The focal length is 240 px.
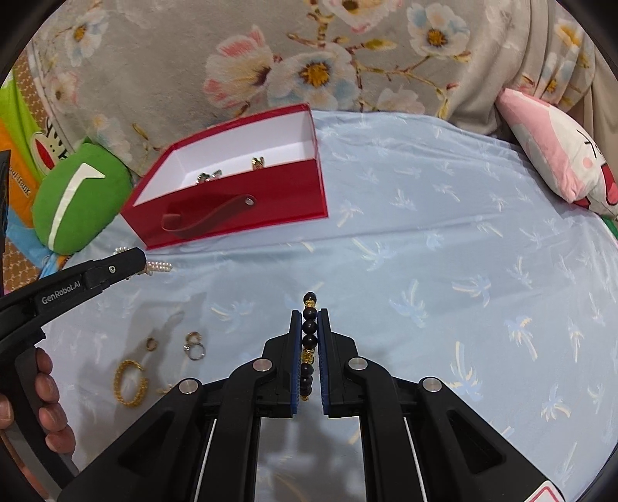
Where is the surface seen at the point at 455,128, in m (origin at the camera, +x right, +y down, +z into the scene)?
(0.349, -0.316, 0.436)

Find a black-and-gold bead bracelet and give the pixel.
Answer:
[309, 340]

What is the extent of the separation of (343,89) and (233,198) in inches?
16.01

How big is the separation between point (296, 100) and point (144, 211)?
16.47 inches

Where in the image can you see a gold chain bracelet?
(130, 382)

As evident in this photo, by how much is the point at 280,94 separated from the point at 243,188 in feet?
1.15

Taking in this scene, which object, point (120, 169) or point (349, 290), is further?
point (120, 169)

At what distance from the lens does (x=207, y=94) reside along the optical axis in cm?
42.5

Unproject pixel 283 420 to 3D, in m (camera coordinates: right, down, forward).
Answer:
(-0.022, 0.131, 0.162)

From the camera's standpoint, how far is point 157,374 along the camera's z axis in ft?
0.65

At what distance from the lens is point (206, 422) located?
5.6 centimetres

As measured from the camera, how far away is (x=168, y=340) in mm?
228

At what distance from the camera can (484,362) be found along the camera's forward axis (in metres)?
0.16

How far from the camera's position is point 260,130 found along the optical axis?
441 mm

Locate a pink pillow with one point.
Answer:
[556, 154]

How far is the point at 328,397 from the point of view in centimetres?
6.2

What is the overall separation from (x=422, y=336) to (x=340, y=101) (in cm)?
54.3

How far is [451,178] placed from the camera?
0.35 meters

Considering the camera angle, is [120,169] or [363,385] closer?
[363,385]

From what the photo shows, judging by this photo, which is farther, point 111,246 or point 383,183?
point 111,246
